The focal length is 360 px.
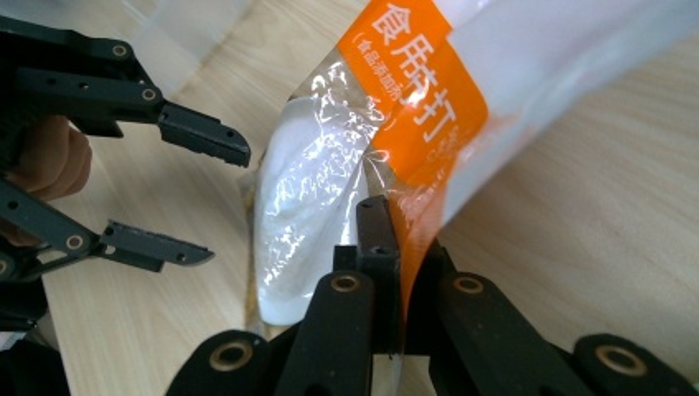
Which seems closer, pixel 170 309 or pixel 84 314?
pixel 170 309

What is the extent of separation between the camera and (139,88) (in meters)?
0.147

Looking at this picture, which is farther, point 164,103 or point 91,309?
point 91,309

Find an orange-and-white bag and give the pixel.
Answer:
[429,108]

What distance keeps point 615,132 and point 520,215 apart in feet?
0.163

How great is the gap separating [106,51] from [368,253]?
0.143 meters

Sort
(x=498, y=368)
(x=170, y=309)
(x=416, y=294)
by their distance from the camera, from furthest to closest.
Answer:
1. (x=170, y=309)
2. (x=416, y=294)
3. (x=498, y=368)

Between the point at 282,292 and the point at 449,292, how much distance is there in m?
0.070

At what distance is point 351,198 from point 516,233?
7.6 centimetres

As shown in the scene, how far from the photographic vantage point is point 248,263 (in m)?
0.194

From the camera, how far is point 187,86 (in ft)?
0.914

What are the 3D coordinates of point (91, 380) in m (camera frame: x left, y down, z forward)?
(0.151, 0.106, 0.209)

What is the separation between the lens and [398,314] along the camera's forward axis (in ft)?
0.253

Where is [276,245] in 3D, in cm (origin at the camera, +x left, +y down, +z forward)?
(2.6, 1.6, 12.9)

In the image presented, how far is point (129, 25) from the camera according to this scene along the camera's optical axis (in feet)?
1.101

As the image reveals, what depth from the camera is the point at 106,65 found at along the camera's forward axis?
0.148 metres

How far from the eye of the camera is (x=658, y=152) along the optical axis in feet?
0.440

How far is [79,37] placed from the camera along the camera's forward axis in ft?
0.469
